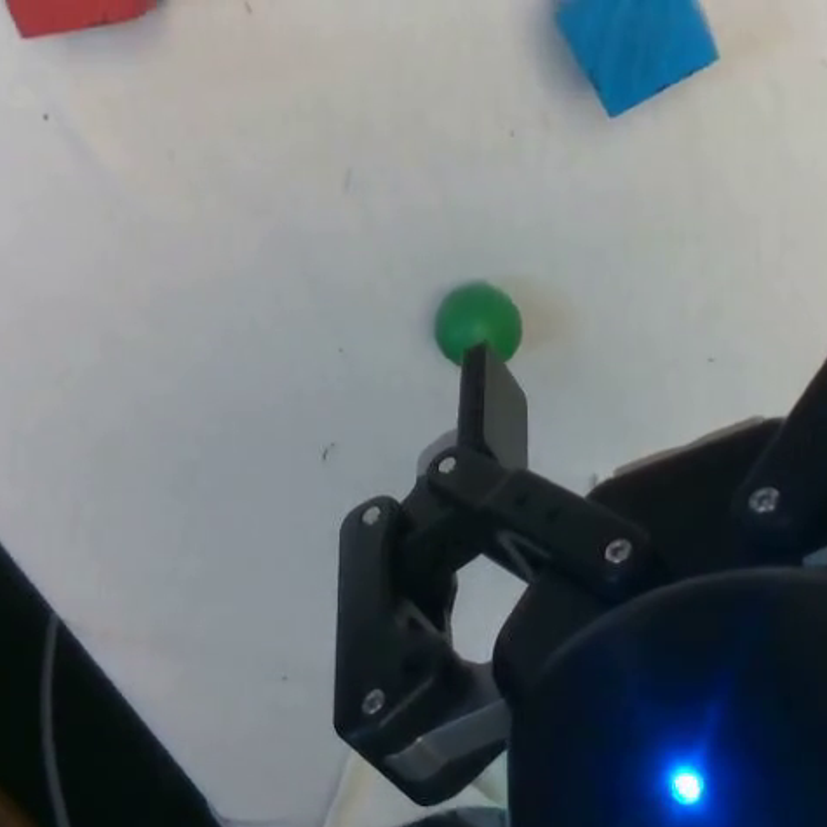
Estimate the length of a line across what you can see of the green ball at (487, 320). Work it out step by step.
Actual span ~ 4.4 cm
Edge pixels: (433, 325), (522, 318)
Span in pixels = sqrt((522 - 433)**2 + (325 - 318)**2) = 89 px
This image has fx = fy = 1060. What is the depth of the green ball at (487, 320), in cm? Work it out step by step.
Depth = focal length * actual span / span in pixels = 1060 * 4.4 / 89 = 52.4 cm
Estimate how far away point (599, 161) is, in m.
0.499
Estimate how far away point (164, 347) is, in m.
0.570
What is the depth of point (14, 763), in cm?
88.6
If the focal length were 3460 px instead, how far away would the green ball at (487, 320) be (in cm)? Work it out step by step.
Depth = focal length * actual span / span in pixels = 3460 * 4.4 / 89 = 171.1 cm
